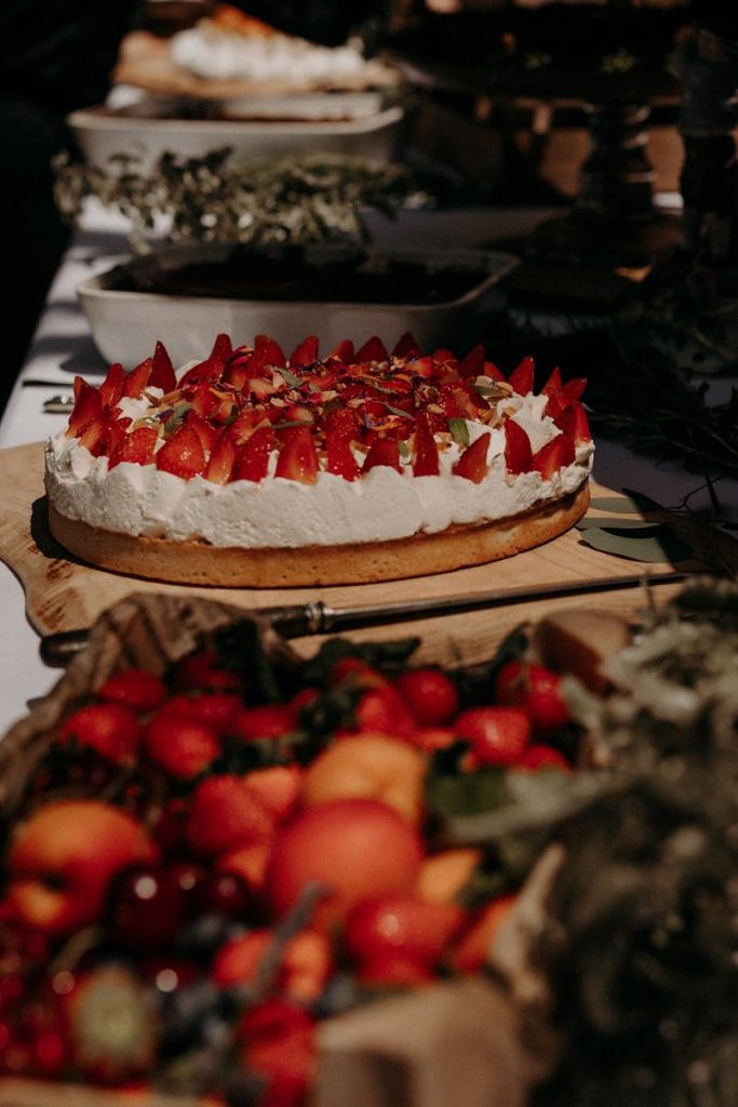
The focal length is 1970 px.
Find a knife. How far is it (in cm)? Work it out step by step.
Position in the image: (389, 612)
Edge pixels: (40, 648), (686, 577)
Span in pixels = √((686 − 40)² + (648 − 577)²) = 650 px
Actual span ≈ 30.9 cm
Distance from the camera = focal length × actual span / span in pixels = 1970 × 30.9 / 650 = 93.7 cm
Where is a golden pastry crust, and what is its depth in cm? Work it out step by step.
Position in the image: (319, 557)
Edge pixels: (71, 552), (580, 517)
Span in pixels = √((580 − 71)² + (552 − 517)²) = 510 px
Actual span ≈ 26.7 cm
Distance from the camera = focal length × actual span / span in pixels = 1970 × 26.7 / 510 = 103.1 cm
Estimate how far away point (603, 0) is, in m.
1.48
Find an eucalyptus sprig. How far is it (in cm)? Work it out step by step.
Position in the image: (237, 197)
Edge pixels: (54, 190), (413, 190)
Span in pixels = 413 − 54 = 359 px
Actual span ≈ 29.8 cm
Distance from the camera = focal length × actual span / span in pixels = 1970 × 29.8 / 359 = 163.5 cm
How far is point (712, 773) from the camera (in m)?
0.68
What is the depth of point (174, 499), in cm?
101.9
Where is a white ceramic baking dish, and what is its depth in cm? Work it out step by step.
Position in the image: (277, 317)
Edge pixels: (88, 317), (499, 293)
Span in pixels = √((499 − 88)² + (317 − 293)²) = 412 px
Actual span ≈ 26.9 cm
Distance from the camera = focal length × actual span / span in pixels = 1970 × 26.9 / 412 = 128.6 cm
